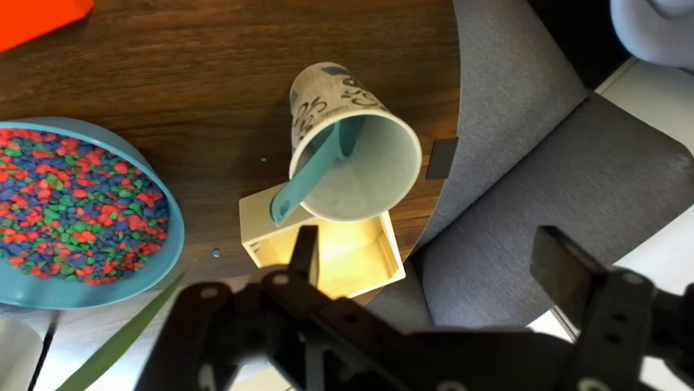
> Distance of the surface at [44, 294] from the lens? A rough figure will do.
33 centimeters
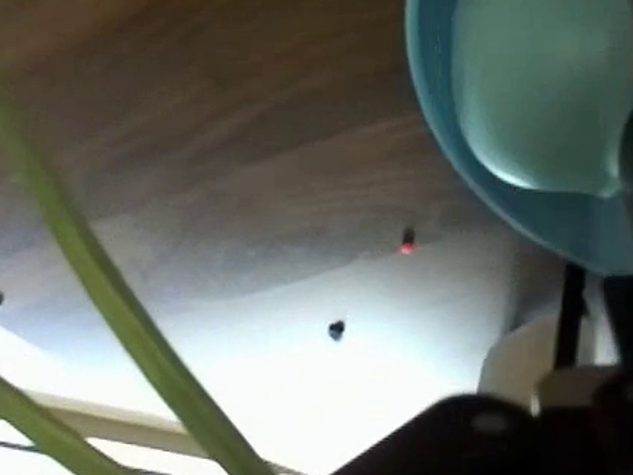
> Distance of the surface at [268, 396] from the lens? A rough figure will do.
54 centimeters
